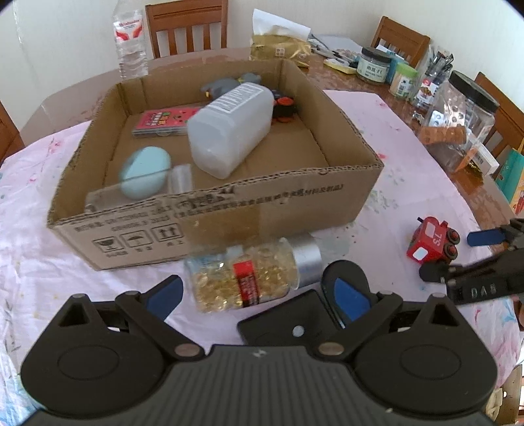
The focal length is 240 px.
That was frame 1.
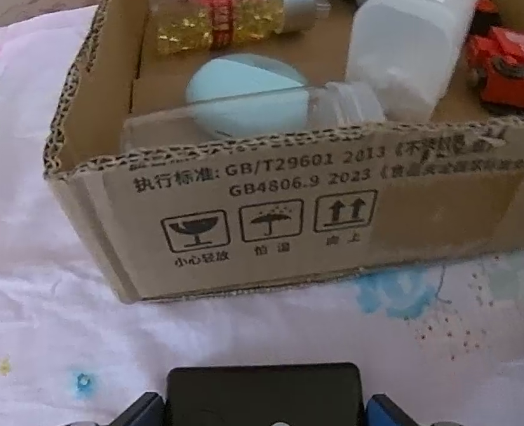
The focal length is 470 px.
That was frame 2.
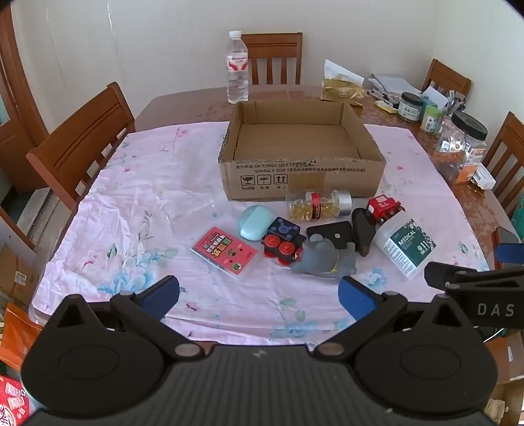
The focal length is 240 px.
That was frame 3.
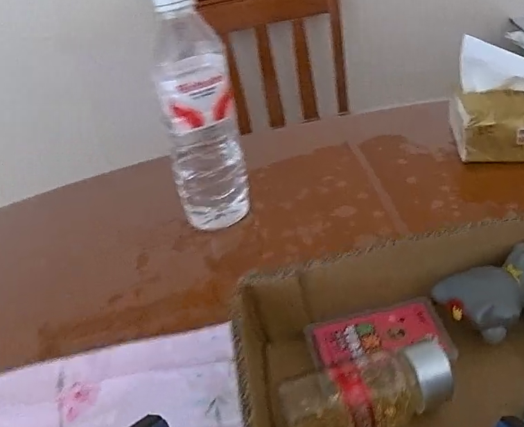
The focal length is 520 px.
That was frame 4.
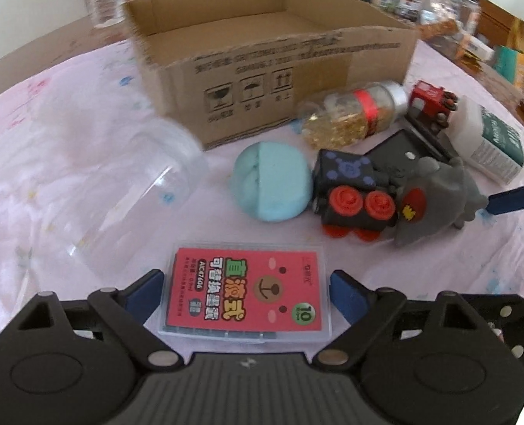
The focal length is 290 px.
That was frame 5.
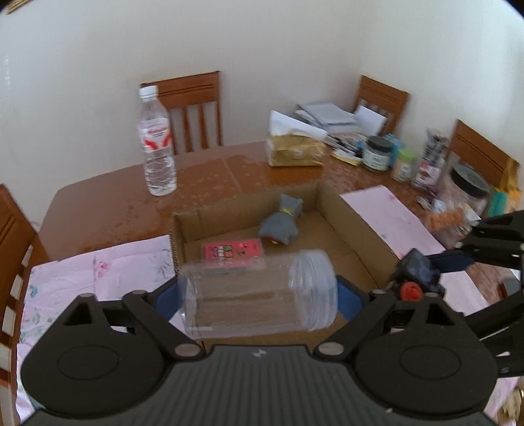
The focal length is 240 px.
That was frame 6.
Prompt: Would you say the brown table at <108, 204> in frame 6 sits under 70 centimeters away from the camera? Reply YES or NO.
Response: YES

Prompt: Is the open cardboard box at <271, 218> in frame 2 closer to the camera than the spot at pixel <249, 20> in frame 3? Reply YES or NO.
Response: YES

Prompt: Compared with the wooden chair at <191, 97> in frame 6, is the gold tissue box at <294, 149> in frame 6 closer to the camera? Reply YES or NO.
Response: YES

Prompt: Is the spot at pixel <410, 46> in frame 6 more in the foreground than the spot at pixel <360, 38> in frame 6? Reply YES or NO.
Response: YES

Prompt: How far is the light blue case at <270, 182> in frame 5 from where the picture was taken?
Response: 16.7 centimeters

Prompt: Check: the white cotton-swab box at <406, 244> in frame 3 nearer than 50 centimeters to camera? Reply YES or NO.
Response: YES

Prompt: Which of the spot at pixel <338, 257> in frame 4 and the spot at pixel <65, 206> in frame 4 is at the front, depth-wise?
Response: the spot at pixel <338, 257> in frame 4

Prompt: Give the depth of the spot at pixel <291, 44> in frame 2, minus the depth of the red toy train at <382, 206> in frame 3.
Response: -6.5 centimeters

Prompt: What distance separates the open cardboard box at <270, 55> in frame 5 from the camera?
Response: 16.7 centimeters

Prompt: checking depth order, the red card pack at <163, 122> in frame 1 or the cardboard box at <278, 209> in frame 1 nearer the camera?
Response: the cardboard box

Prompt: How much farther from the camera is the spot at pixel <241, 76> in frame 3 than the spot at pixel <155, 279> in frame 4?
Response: 14.7 centimeters

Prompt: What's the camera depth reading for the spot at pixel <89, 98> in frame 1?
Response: 37.8 centimeters

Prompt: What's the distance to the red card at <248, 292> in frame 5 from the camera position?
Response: 13.7 centimeters

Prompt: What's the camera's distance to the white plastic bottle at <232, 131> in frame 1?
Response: 18.3 centimeters

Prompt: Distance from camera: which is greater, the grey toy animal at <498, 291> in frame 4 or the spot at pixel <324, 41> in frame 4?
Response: the spot at pixel <324, 41> in frame 4

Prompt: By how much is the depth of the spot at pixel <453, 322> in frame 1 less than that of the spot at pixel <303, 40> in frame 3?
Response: 104.2 centimeters

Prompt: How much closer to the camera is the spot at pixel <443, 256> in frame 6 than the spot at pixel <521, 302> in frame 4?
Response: 13.6 centimeters

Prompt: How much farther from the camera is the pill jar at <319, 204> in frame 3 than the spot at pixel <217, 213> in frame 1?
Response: 16.9 centimeters

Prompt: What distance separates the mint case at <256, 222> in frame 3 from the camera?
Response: 33.2 centimeters

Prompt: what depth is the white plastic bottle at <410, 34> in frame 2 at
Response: 17.7 centimeters

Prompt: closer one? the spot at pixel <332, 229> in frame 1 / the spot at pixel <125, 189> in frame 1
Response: the spot at pixel <125, 189> in frame 1

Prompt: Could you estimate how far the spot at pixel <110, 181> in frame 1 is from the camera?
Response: 21.9 centimeters

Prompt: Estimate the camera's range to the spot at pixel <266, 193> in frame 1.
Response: 15.3 centimeters

